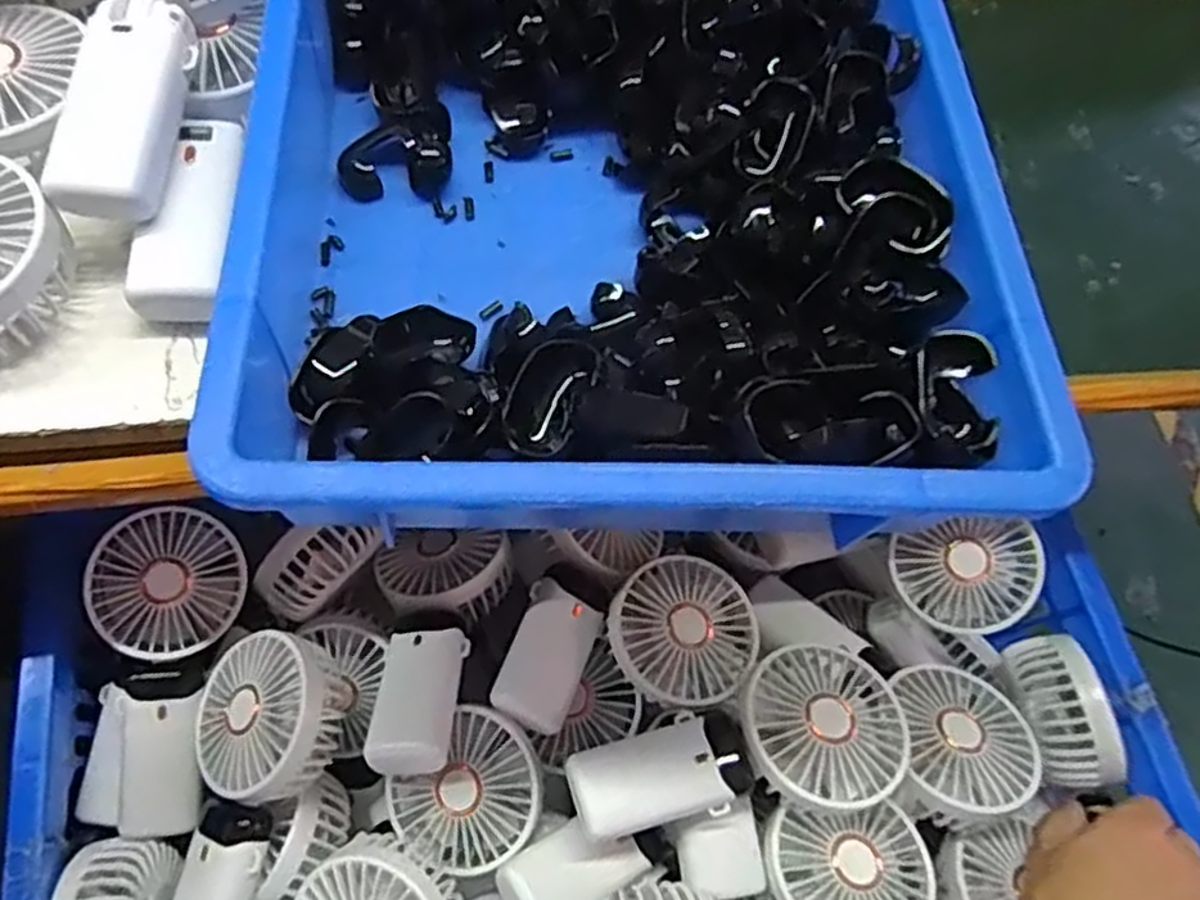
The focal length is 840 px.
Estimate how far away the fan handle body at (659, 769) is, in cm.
45.2
